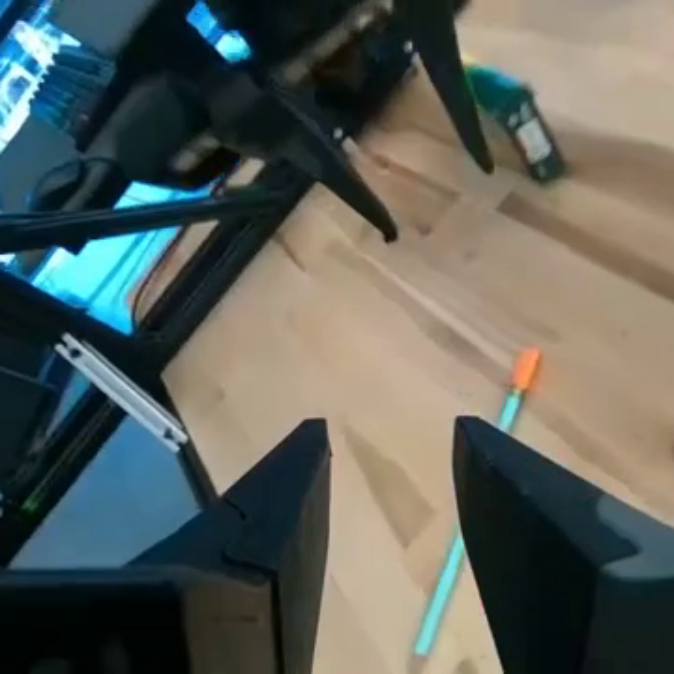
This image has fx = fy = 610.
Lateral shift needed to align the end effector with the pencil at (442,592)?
Right 4.7 centimeters.
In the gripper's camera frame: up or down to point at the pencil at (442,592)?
Down.
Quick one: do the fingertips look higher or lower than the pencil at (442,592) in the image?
Higher.
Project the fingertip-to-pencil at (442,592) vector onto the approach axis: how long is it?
17.7 centimeters.
